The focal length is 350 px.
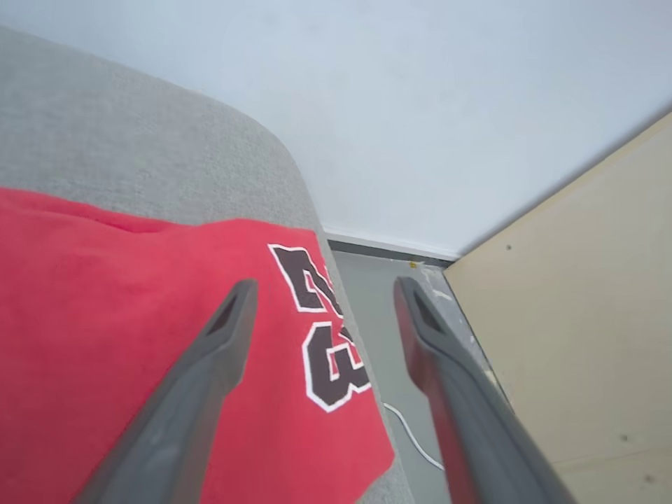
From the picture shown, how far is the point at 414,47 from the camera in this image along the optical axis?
18.68 inches

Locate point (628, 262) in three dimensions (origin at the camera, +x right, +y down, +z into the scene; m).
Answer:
(0.641, 0.021, 0.731)

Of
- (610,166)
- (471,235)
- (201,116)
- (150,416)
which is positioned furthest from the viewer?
(471,235)

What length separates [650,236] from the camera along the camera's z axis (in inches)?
27.82

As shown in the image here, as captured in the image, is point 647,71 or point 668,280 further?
point 668,280

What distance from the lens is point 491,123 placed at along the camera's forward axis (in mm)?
625

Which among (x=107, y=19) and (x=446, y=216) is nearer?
(x=107, y=19)

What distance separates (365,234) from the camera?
0.81 meters

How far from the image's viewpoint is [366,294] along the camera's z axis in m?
0.82

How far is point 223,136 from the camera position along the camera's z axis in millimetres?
290

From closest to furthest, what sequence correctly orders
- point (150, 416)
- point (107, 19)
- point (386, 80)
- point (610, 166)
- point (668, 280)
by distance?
point (150, 416) → point (107, 19) → point (386, 80) → point (668, 280) → point (610, 166)

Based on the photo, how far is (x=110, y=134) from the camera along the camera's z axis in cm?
21.2

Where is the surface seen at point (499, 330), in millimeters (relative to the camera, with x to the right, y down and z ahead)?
(460, 221, 945)

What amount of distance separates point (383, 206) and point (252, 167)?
49.3 centimetres

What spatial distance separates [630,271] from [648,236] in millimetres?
82

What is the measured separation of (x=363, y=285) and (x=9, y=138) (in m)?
0.72

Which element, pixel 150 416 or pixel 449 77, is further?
pixel 449 77

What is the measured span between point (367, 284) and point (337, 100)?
0.45 meters

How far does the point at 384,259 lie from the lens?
0.95m

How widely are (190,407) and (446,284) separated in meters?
1.09

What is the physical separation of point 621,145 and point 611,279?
11.97 inches

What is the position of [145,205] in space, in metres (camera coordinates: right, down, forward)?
(-0.108, -0.026, 0.196)

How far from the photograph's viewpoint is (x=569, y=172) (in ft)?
2.68
